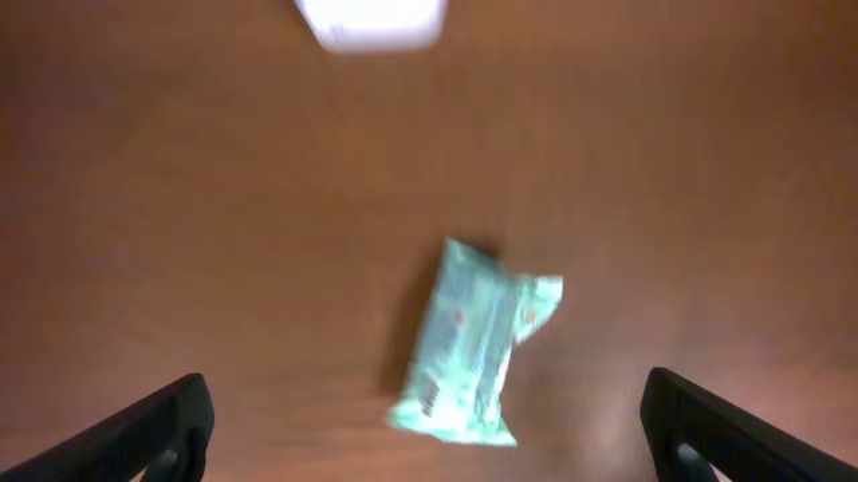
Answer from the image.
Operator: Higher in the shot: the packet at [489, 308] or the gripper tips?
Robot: The packet at [489, 308]
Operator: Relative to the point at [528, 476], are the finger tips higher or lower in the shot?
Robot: Higher
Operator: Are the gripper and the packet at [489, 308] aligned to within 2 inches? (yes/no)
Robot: No
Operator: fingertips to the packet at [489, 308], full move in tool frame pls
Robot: Right 1.5 inches, down 3.6 inches, forward 6.5 inches
